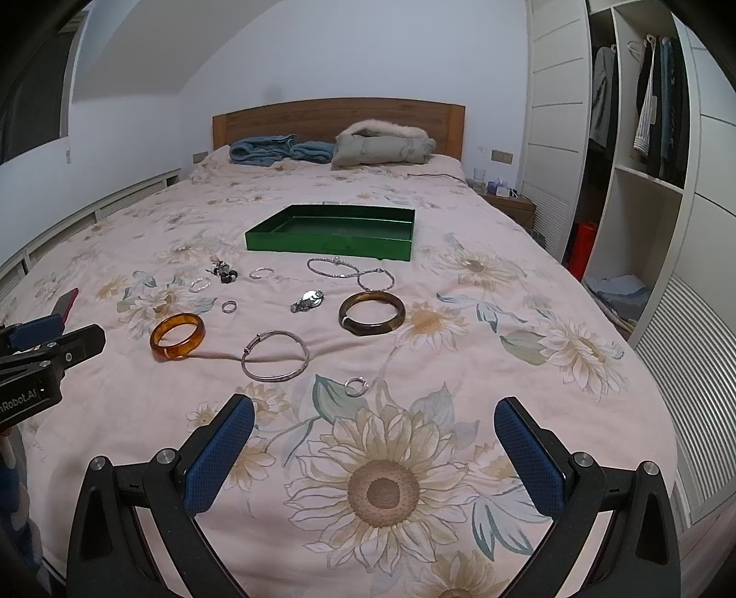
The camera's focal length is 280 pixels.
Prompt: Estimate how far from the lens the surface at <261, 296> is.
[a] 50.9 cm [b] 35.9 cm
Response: [b]

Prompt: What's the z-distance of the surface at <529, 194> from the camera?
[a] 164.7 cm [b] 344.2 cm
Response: [a]

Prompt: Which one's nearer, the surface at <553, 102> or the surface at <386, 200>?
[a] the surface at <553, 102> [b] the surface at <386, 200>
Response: [b]

